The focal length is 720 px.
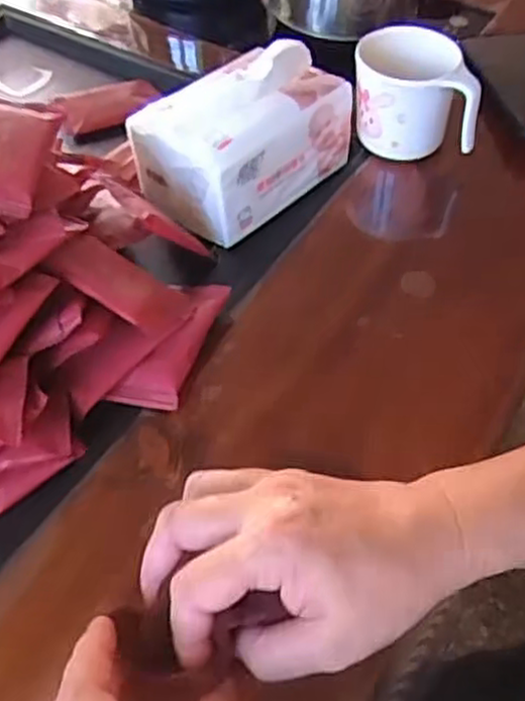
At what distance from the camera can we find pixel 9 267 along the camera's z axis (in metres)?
0.398

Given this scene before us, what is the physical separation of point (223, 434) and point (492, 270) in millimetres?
226

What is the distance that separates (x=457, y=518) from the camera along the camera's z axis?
0.307m

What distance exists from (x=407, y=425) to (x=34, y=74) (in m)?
0.476

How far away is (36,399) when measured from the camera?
1.314ft

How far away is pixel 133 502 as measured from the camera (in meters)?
0.379

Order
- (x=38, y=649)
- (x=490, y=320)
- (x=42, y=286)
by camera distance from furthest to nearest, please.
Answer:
(x=490, y=320) > (x=42, y=286) > (x=38, y=649)

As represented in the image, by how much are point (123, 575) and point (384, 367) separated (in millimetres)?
193

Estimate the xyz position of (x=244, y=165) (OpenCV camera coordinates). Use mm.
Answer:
(-9, -119, 485)

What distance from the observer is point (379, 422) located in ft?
1.369

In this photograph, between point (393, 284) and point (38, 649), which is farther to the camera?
point (393, 284)

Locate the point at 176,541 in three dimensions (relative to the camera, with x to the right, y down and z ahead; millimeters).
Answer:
(-36, 84, 316)

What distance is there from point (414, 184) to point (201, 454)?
0.286 meters

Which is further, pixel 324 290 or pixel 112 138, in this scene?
pixel 112 138

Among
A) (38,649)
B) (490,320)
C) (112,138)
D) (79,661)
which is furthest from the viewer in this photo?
(112,138)

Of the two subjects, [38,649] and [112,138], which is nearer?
[38,649]

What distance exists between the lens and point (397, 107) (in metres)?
0.523

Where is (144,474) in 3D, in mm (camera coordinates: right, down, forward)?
(-61, 67, 394)

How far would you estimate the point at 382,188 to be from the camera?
55.6cm

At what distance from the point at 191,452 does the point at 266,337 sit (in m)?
0.089

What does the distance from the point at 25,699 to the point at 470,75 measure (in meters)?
0.471

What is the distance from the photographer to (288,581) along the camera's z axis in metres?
0.288

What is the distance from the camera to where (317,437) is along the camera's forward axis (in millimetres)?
414
